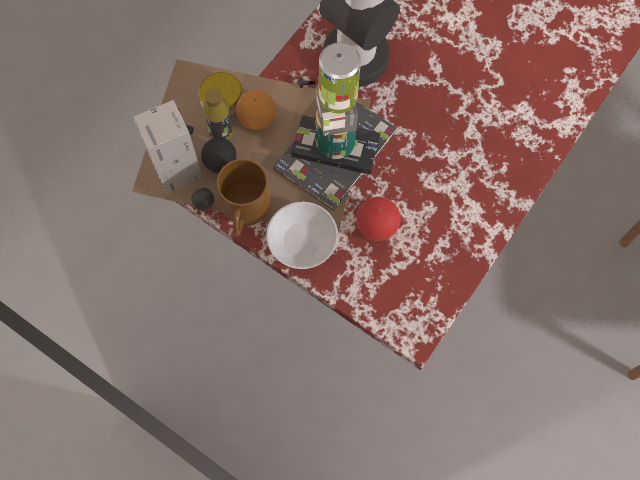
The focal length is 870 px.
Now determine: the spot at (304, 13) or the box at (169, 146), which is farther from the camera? spot at (304, 13)
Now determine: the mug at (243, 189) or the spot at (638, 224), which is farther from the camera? spot at (638, 224)
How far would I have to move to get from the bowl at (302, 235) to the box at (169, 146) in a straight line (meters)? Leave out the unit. 0.30
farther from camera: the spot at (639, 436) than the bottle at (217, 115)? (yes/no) yes
